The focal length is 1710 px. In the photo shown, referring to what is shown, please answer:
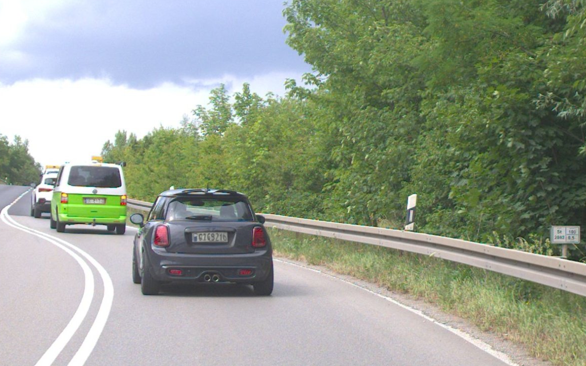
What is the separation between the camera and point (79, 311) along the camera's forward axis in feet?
61.8

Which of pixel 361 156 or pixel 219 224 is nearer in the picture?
pixel 219 224

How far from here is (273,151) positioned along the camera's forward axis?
4844cm

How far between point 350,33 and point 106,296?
17545mm

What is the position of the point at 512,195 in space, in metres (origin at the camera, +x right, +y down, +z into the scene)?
(3.53, 0.21, 27.45)

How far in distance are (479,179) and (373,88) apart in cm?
987

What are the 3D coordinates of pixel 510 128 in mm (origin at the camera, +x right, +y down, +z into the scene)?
(3420, -862, 26914)

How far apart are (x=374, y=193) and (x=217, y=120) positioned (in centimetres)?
2624

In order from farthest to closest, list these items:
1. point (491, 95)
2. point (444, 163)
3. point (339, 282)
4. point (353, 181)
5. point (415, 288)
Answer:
point (353, 181)
point (444, 163)
point (491, 95)
point (339, 282)
point (415, 288)

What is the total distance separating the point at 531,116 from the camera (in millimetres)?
26579

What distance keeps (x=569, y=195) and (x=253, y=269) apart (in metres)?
7.34

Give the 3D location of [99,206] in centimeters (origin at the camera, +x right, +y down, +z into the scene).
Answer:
(-517, 62, 4569)

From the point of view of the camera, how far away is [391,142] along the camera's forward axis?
115 ft

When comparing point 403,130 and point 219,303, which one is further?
point 403,130

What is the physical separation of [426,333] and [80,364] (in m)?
4.33

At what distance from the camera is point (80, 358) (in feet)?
46.7

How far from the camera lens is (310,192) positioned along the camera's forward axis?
4556cm

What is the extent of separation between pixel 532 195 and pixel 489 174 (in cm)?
109

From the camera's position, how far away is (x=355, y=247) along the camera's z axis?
3050 cm

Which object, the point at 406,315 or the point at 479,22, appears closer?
the point at 406,315

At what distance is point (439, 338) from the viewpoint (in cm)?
1620

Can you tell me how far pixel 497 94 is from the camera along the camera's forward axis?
27.1 m

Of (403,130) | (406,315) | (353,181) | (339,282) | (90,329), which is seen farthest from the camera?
(353,181)
